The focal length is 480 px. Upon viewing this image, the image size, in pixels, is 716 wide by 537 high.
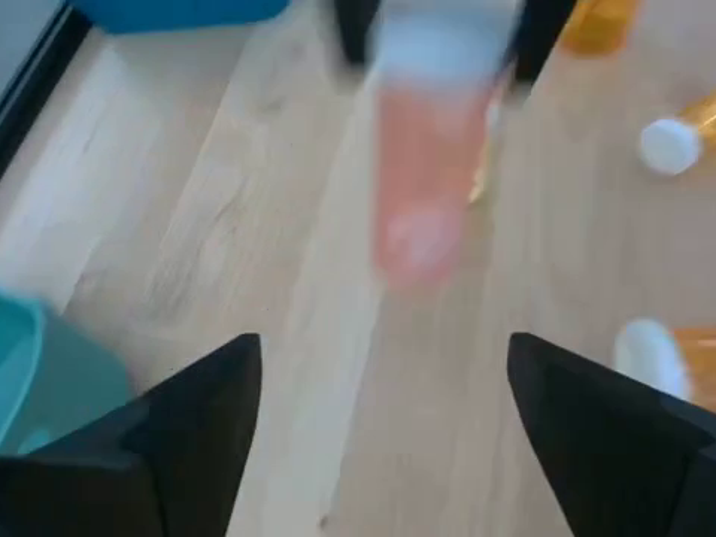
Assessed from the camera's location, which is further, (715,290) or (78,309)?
(78,309)

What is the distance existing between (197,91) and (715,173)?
1.016ft

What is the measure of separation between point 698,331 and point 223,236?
237 millimetres

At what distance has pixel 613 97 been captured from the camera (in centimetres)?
26.1

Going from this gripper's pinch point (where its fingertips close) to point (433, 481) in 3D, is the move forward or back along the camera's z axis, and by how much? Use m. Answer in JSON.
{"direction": "forward", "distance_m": 0.093}

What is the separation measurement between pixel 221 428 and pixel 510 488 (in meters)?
0.16

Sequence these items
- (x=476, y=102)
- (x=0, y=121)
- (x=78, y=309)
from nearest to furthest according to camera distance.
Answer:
(x=476, y=102) → (x=78, y=309) → (x=0, y=121)

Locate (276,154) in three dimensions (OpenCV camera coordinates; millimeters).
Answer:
(-50, -70, 295)

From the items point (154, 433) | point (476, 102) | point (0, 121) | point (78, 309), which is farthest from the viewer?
point (0, 121)

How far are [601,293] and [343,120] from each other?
17.4 cm

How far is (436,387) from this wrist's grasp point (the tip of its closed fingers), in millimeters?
117

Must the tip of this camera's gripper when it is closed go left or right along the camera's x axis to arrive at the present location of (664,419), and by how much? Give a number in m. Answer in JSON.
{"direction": "right", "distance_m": 0.035}

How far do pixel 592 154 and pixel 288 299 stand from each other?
0.17 metres

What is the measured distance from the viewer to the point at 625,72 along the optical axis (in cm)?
26.6

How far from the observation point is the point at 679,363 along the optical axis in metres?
0.16

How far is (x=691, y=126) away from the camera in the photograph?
23.2 cm

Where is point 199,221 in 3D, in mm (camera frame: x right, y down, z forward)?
(-95, -28, 287)

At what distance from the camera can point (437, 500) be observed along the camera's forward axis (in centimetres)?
19.9

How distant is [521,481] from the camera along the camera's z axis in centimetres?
19.6

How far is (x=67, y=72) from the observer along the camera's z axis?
37.8 cm

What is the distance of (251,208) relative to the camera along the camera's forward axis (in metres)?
0.28

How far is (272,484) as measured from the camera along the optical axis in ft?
0.71

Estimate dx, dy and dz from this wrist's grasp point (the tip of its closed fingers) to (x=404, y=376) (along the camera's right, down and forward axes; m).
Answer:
(0.015, 0.030, 0.114)

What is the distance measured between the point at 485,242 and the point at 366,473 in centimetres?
12.3

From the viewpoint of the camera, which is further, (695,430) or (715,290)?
(715,290)

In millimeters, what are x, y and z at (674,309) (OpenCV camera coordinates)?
(137, 18, 211)

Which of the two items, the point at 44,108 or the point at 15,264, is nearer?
the point at 15,264
